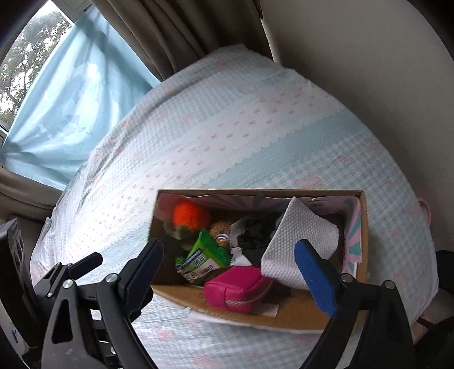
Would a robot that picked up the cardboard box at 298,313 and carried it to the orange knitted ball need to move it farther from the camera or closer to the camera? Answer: Farther
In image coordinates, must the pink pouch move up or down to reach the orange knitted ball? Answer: Up
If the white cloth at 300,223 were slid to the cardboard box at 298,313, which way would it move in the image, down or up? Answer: Down
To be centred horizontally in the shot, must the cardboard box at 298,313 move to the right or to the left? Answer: Left
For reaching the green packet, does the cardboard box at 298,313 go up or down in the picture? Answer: Up
